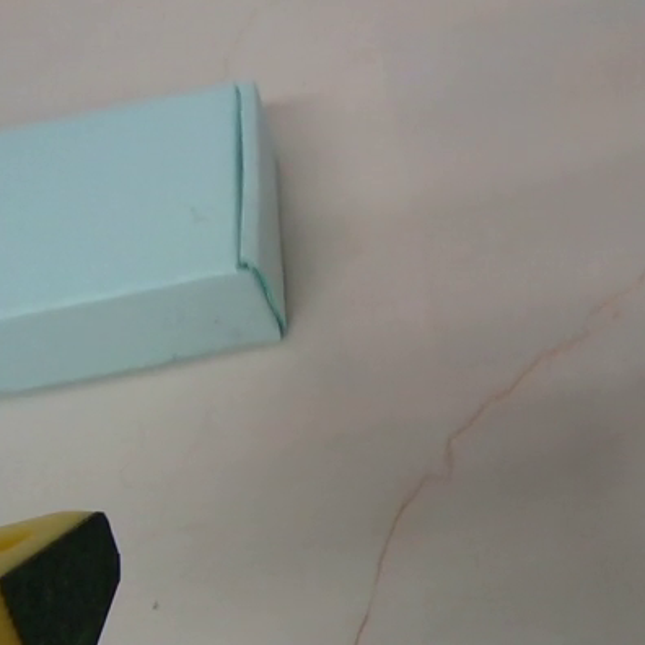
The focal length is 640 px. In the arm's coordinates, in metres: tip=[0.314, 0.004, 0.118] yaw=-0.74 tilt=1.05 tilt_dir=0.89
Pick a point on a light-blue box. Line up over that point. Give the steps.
Light-blue box: pixel (92, 245)
Where the gripper would land: (463, 640)
Error right in the image ≈ -0.125 m
Error up in the image ≈ 0.120 m
Image right, in the arm's axes = (cos(yaw), sin(yaw)) = (cos(-0.74), sin(-0.74)) = (0.738, -0.674)
Image up, in the arm's axes = (-sin(yaw), cos(yaw)) = (0.674, 0.738)
Move = error right × image right + error up × image up = -0.125 × (0.738, -0.674) + 0.120 × (0.674, 0.738) = (-0.011, 0.173) m
Goal = tip + move = (0.314, 0.004) + (-0.011, 0.173) = (0.303, 0.177) m
Distance to move = √((-0.011)² + 0.173²) = 0.173 m
Lined up before the move (within 0.02 m)? 0.173 ≥ 0.02, so no
